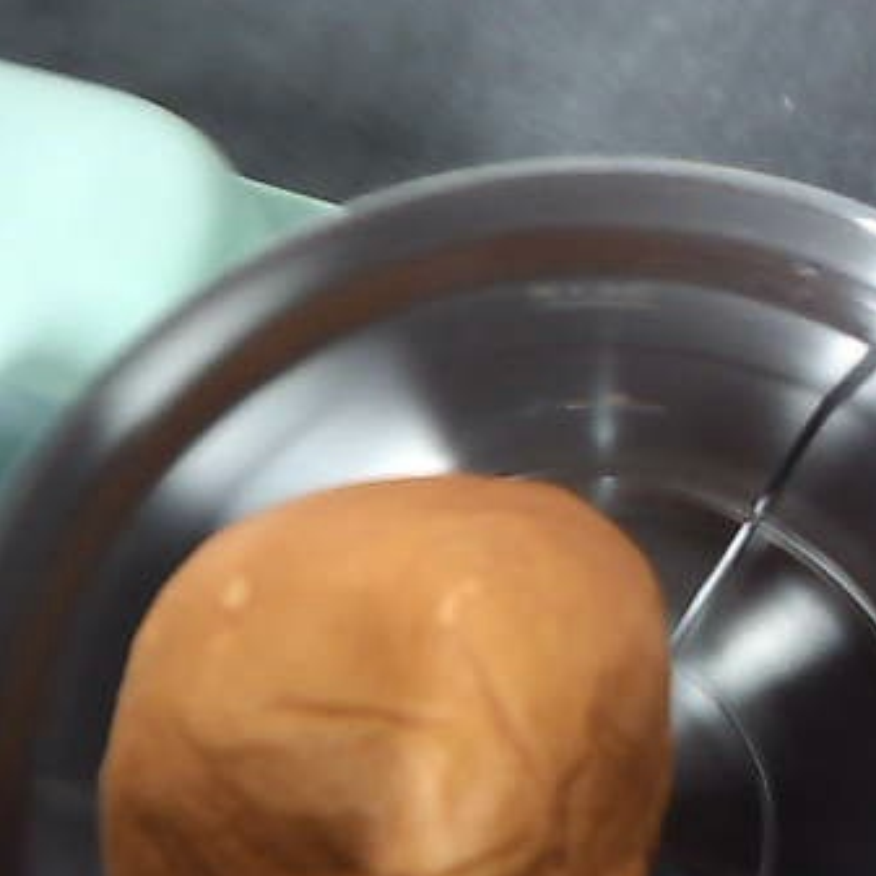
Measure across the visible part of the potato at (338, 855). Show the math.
Real span ≈ 4.4 cm
Edges: (102, 855), (653, 855)
Apparent span = 653 − 102 = 551 px
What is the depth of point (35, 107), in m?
0.21
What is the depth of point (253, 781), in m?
0.08
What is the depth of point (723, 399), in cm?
14.1
